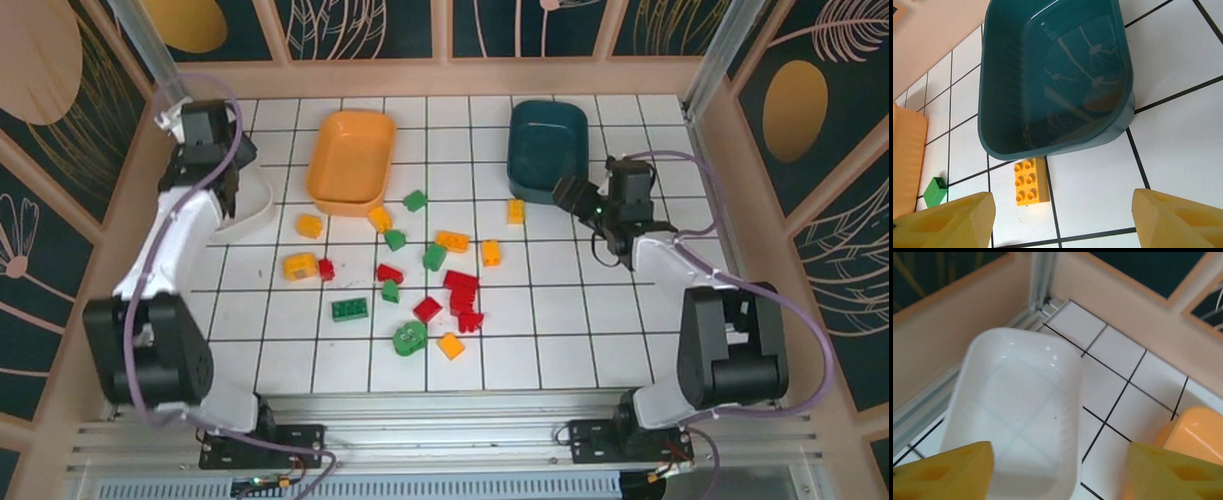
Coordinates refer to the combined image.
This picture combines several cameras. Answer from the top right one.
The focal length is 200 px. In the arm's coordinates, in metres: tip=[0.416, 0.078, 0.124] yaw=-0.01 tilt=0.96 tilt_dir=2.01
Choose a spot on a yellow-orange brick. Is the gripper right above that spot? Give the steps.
Yellow-orange brick: at (1029, 181)
Spot straight below the gripper: (1128, 202)
Gap right in the image: about -0.098 m
Gap up in the image: about 0.024 m
Image right, in the arm's axes = (cos(yaw), sin(yaw)) = (cos(-0.01), sin(-0.01)) = (1.000, -0.010)
Image up, in the arm's axes = (-sin(yaw), cos(yaw)) = (0.010, 1.000)
Move = gap right * image right + gap up * image up = -0.098 * (1.000, -0.010) + 0.024 * (0.010, 1.000) = (-0.098, 0.025) m
Goal = tip + move = (0.416, 0.078) + (-0.098, 0.025) = (0.318, 0.103) m
Length of the move = sqrt((-0.098)^2 + 0.025^2) = 0.101 m
Lined up (within 0.02 m)? 0.101 >= 0.02, so no
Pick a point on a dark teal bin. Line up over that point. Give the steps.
Dark teal bin: at (1052, 77)
Spot straight below the gripper: (1128, 202)
Gap right in the image: about -0.074 m
Gap up in the image: about 0.152 m
Image right, in the arm's axes = (cos(yaw), sin(yaw)) = (cos(-0.01), sin(-0.01)) = (1.000, -0.010)
Image up, in the arm's axes = (-sin(yaw), cos(yaw)) = (0.010, 1.000)
Move = gap right * image right + gap up * image up = -0.074 * (1.000, -0.010) + 0.152 * (0.010, 1.000) = (-0.072, 0.153) m
Goal = tip + move = (0.416, 0.078) + (-0.072, 0.153) = (0.344, 0.231) m
Length of the move = sqrt((-0.072)^2 + 0.153^2) = 0.169 m
Lined up already (within 0.02 m)? 0.169 >= 0.02, so no
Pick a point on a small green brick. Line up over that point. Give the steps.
Small green brick: at (935, 191)
Spot straight below the gripper: (1128, 202)
Gap right in the image: about -0.296 m
Gap up in the image: about 0.020 m
Image right, in the arm's axes = (cos(yaw), sin(yaw)) = (cos(-0.01), sin(-0.01)) = (1.000, -0.010)
Image up, in the arm's axes = (-sin(yaw), cos(yaw)) = (0.010, 1.000)
Move = gap right * image right + gap up * image up = -0.296 * (1.000, -0.010) + 0.020 * (0.010, 1.000) = (-0.296, 0.023) m
Goal = tip + move = (0.416, 0.078) + (-0.296, 0.023) = (0.120, 0.101) m
Length of the move = sqrt((-0.296)^2 + 0.023^2) = 0.297 m
Lined up already (within 0.02 m)? 0.297 >= 0.02, so no
